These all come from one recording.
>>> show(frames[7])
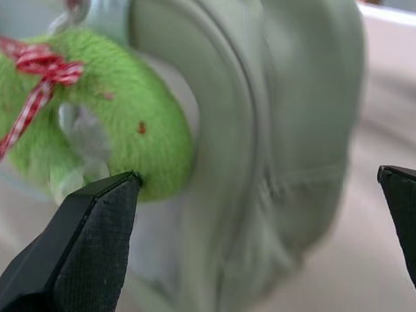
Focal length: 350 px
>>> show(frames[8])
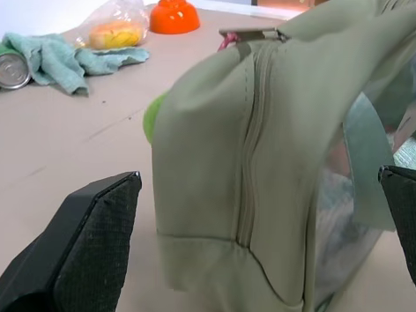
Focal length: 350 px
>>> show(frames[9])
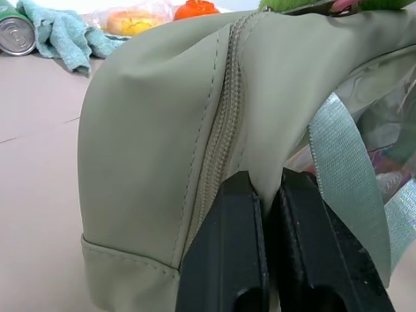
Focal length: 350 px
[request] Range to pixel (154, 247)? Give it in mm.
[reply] approximately 124 millimeters
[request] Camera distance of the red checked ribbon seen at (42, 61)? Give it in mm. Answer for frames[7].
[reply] approximately 100 millimeters
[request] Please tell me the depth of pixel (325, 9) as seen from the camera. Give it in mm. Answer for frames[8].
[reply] approximately 178 millimeters
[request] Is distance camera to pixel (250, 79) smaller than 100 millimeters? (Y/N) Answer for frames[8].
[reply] N
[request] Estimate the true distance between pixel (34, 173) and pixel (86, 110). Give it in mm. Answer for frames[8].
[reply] approximately 129 millimeters
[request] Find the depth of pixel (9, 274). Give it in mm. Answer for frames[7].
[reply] approximately 61 millimeters
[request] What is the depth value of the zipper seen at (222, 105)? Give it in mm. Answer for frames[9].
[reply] approximately 103 millimeters
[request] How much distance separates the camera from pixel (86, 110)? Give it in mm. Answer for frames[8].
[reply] approximately 447 millimeters
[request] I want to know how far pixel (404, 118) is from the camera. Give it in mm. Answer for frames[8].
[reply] approximately 178 millimeters
